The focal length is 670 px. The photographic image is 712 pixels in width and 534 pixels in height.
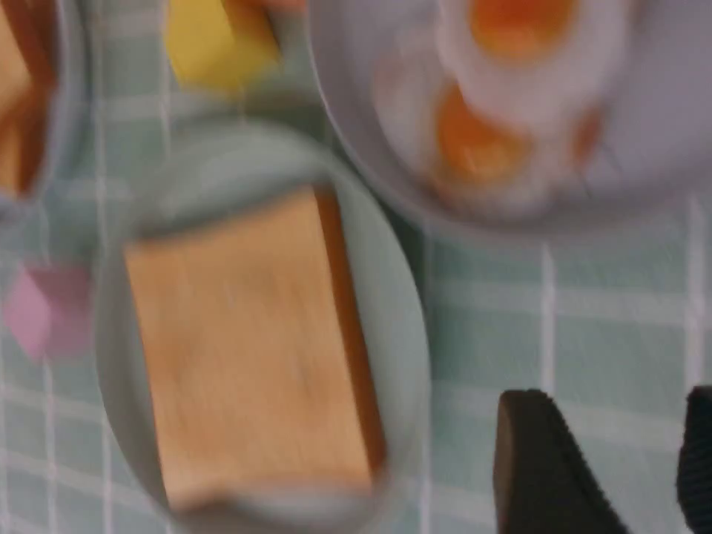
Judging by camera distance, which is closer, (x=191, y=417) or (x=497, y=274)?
(x=497, y=274)

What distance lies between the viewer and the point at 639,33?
234 mm

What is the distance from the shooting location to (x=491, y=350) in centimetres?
26.4

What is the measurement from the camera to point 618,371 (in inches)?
9.50

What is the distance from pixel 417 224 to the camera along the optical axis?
0.913ft

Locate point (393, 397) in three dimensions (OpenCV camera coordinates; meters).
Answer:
(0.016, 0.055, 0.279)

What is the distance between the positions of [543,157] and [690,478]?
15.5cm

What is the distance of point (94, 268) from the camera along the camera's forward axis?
37.5 cm

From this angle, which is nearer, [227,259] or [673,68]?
[673,68]

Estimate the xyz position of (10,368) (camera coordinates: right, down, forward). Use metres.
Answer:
(-0.216, 0.063, 0.417)

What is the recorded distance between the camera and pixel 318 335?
10.88 inches

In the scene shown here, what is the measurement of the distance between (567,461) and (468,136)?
0.18m

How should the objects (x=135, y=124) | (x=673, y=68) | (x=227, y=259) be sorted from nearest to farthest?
(x=673, y=68)
(x=227, y=259)
(x=135, y=124)

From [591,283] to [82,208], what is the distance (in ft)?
0.90

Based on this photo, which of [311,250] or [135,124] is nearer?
[311,250]

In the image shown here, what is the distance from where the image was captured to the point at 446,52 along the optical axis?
260 millimetres

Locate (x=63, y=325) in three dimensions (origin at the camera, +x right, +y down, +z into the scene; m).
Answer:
(-0.150, 0.030, 0.345)

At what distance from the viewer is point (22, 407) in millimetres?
413

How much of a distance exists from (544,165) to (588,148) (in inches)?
0.61

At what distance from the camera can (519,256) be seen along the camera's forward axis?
258 mm

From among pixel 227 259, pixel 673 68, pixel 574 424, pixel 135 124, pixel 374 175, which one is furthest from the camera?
pixel 135 124

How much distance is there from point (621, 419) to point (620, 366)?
0.063 feet
